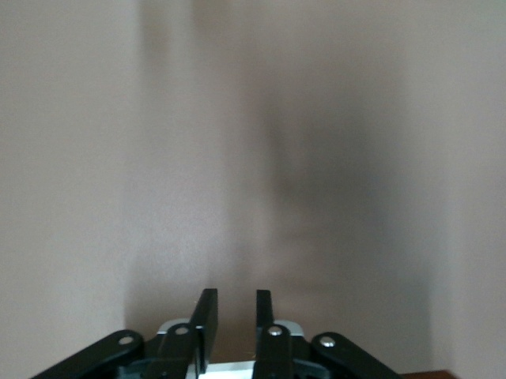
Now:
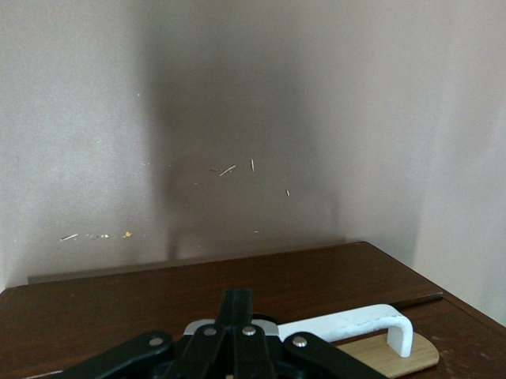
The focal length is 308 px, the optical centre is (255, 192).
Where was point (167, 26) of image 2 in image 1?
[216, 256]
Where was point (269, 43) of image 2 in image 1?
[289, 258]
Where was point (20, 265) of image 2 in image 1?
out of view
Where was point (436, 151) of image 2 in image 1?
[458, 329]
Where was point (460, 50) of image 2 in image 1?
[462, 241]
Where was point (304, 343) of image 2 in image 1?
on the gripper
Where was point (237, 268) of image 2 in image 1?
out of view
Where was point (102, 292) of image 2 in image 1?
out of view
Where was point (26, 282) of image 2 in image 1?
out of view
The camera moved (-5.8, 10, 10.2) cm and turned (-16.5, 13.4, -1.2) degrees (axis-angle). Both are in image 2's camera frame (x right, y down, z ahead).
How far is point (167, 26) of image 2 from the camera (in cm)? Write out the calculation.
Same point in image 1: (216, 256)
Lens distortion: small
With the camera's turn undone = (216, 256) rotated by (16.5, -13.4, 1.2) degrees = (140, 165)
Disparity in y = 165 - 26 = 139 px
Pixels from centre = 165 - 192 = -27 px
Depth = (focal length * move down - pixels from centre * move ahead) / disparity = (308 * 10 - (-27) * 10.2) / 139 = (3080 - (-275.4)) / 139 = 3355.4 / 139 = 24.1 cm
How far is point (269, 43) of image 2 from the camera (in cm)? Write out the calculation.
Same point in image 1: (289, 258)
Lens distortion: small
With the camera's turn undone = (289, 258) rotated by (16.5, -13.4, 1.2) degrees = (216, 168)
Disparity in y = 168 - 43 = 125 px
Pixels from centre = 168 - 192 = -24 px
Depth = (focal length * move down - pixels from centre * move ahead) / disparity = (308 * 10 - (-24) * 10.2) / 125 = (3080 - (-244.8)) / 125 = 3324.8 / 125 = 26.6 cm
